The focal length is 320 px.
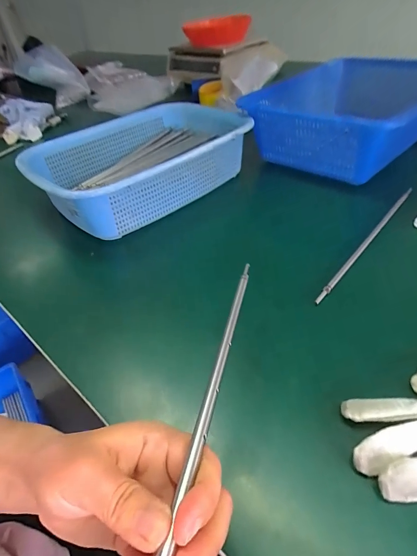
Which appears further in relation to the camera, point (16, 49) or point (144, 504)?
point (16, 49)

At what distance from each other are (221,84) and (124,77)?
0.270 metres

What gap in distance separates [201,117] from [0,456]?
0.552 m

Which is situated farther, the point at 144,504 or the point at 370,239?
the point at 370,239

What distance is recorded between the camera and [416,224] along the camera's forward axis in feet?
1.341

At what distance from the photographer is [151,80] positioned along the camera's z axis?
0.835 meters

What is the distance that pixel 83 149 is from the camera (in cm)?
53.4

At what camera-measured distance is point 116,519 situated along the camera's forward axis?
145 mm

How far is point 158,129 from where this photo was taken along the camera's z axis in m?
0.598

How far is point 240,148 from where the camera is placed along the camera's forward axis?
51.4cm

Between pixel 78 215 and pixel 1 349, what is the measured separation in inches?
31.38

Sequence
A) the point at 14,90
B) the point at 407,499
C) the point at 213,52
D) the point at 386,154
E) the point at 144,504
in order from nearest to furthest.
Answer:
the point at 144,504 < the point at 407,499 < the point at 386,154 < the point at 213,52 < the point at 14,90

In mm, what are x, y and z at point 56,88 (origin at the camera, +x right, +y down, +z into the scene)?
(-403, -499, 853)

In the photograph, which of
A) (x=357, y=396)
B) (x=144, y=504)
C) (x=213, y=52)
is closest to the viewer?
(x=144, y=504)

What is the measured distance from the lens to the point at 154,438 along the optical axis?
0.175 m

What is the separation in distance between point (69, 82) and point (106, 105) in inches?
4.43

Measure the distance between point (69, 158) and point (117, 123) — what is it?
0.110m

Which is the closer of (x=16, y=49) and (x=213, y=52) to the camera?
(x=213, y=52)

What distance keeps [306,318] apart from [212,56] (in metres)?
0.753

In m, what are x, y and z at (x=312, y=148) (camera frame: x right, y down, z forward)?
(0.167, -0.208, 0.519)

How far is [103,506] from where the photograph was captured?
147 mm

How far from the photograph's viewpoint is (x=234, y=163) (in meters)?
0.528

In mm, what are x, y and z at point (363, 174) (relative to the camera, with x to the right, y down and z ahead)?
(239, -160, 499)
